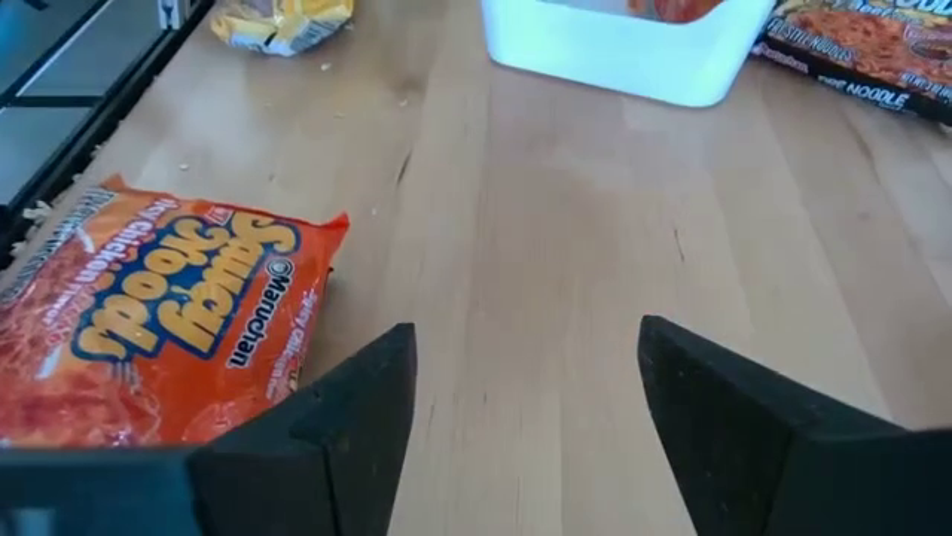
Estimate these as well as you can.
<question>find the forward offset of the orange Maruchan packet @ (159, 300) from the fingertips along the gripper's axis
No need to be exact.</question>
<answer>63 millimeters</answer>
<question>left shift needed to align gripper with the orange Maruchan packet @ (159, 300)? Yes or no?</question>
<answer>Yes</answer>
